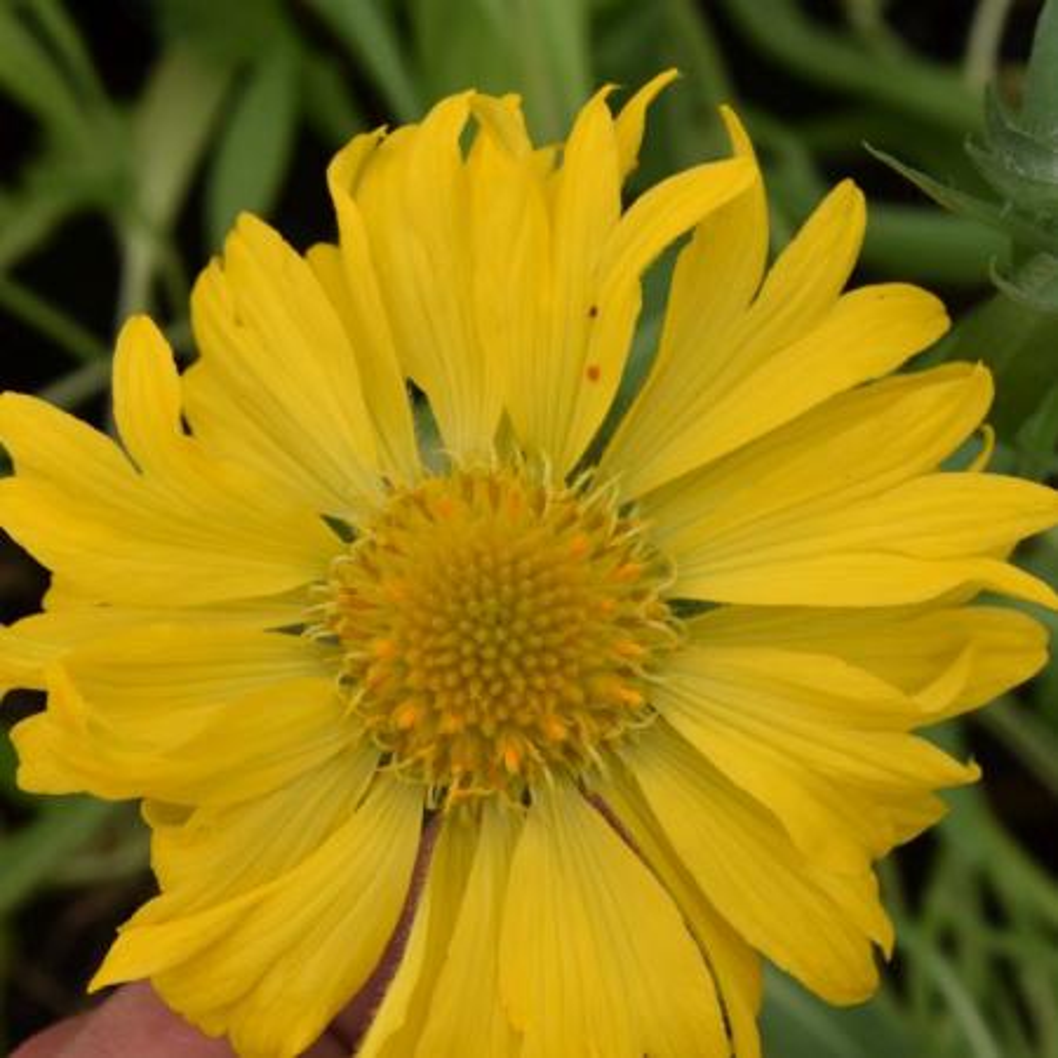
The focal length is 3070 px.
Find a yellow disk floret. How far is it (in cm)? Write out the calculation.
Position in the image: (497, 628)
Edges: (344, 661), (659, 591)
Span in pixels = √((659 - 344)² + (661 - 591)²) = 323 px
Actual span ≈ 2.5 cm
Depth = focal length × actual span / span in pixels = 3070 × 2.5 / 323 = 23.8 cm
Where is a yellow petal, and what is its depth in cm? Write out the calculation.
Position in the image: (697, 316)
Edges: (626, 485), (748, 142)
Span in pixels = √((748 - 626)² + (485 - 142)²) = 364 px
Actual span ≈ 2.6 cm
Depth = focal length × actual span / span in pixels = 3070 × 2.6 / 364 = 21.9 cm
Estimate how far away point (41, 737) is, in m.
0.219
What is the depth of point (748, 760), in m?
0.220
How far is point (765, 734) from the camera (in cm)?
22.1
